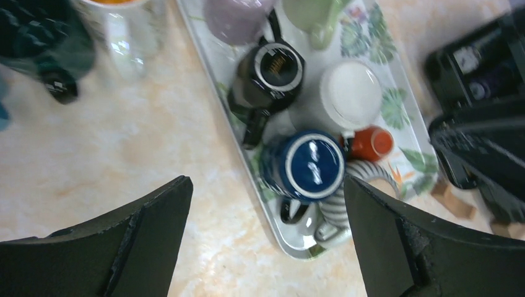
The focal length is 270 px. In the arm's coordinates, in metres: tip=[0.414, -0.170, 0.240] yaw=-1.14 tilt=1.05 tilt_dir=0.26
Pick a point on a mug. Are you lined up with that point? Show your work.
Mug: at (46, 47)
Going straight down, the gripper lands at: (219, 187)
Error right in the image ≈ -0.178 m
Error up in the image ≈ 0.129 m
Image right, in the arm's axes = (cos(yaw), sin(yaw)) = (cos(-1.14), sin(-1.14)) = (0.418, -0.909)
Image up, in the arm's axes = (-sin(yaw), cos(yaw)) = (0.909, 0.418)
Move = error right * image right + error up * image up = -0.178 * (0.418, -0.909) + 0.129 * (0.909, 0.418) = (0.043, 0.216) m
Goal = tip + move = (0.414, -0.170) + (0.043, 0.216) = (0.457, 0.046) m
Length of the move = sqrt(0.043^2 + 0.216^2) = 0.220 m
Lined up (within 0.02 m)? 0.220 >= 0.02, so no
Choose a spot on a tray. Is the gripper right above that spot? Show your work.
Tray: at (361, 41)
Going straight down, the gripper lands at: (219, 187)
Error right in the image ≈ 0.220 m
Error up in the image ≈ 0.237 m
Image right, in the arm's axes = (cos(yaw), sin(yaw)) = (cos(-1.14), sin(-1.14)) = (0.418, -0.909)
Image up, in the arm's axes = (-sin(yaw), cos(yaw)) = (0.909, 0.418)
Move = error right * image right + error up * image up = 0.220 * (0.418, -0.909) + 0.237 * (0.909, 0.418) = (0.307, -0.101) m
Goal = tip + move = (0.414, -0.170) + (0.307, -0.101) = (0.721, -0.271) m
Length of the move = sqrt(0.307^2 + (-0.101)^2) = 0.323 m
Lined up (within 0.02 m)? 0.323 >= 0.02, so no
